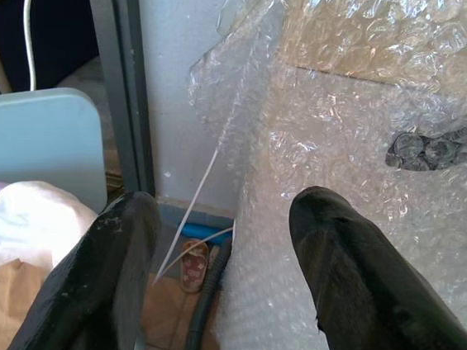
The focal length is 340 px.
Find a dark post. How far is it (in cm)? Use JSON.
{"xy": [124, 91], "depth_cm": 78.5}
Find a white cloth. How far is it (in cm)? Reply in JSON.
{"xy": [29, 224], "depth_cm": 32.6}
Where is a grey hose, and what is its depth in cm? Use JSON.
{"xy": [202, 322], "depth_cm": 85.1}
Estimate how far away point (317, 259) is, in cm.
8.4
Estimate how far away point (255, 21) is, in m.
0.144
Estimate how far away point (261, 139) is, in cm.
18.1
